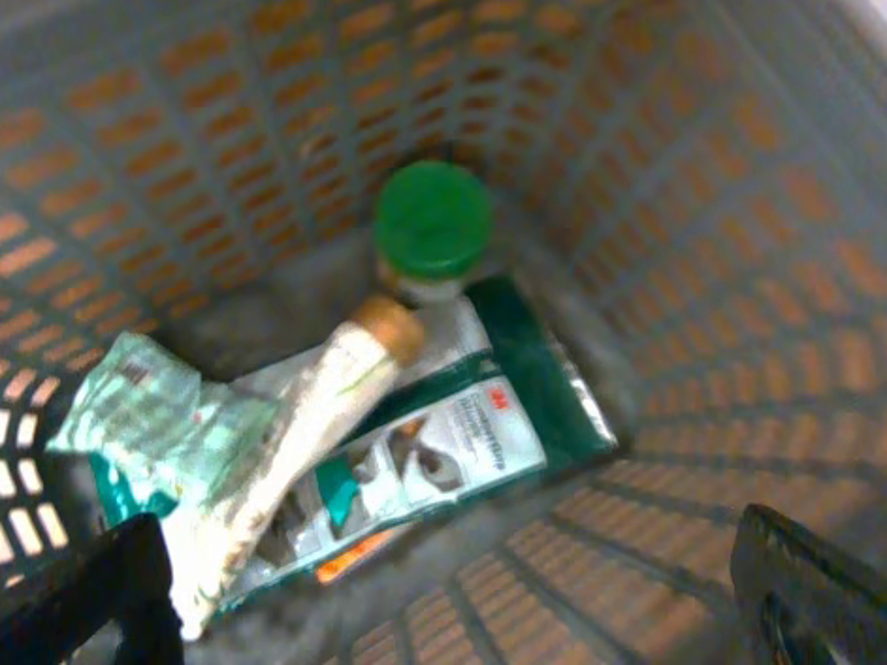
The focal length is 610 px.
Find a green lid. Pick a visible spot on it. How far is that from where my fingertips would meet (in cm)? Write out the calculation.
Where the fingertips would meet: at (449, 543), depth ≈ 9.5 cm
Green lid: at (435, 202), depth ≈ 36.8 cm
Ahead = object depth - fingertip depth = 36.8 - 9.5 = 27.3 cm
Right of the fingertips ≈ -1.1 cm
Down from the fingertips ≈ -10.9 cm
Straight-line distance = √(ahead² + right² + down²) = √(27.3² + (-1.1)² + (-10.9)²) = 29.4 cm
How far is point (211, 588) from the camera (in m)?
0.334
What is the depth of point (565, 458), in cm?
39.0
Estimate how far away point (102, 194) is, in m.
0.269
